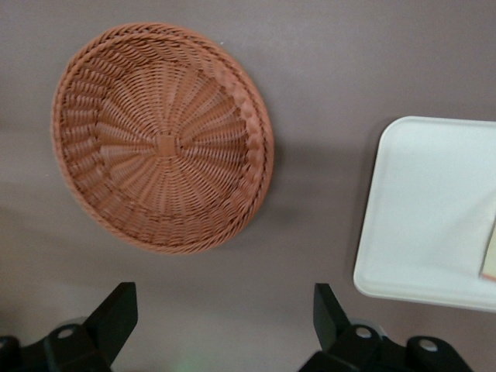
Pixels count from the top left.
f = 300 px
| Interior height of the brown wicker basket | 5 cm |
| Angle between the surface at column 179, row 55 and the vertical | 28 degrees |
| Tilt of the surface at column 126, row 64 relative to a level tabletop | 53 degrees |
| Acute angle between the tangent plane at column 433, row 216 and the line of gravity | 90 degrees |
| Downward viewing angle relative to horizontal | 71 degrees |
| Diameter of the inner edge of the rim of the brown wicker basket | 27 cm |
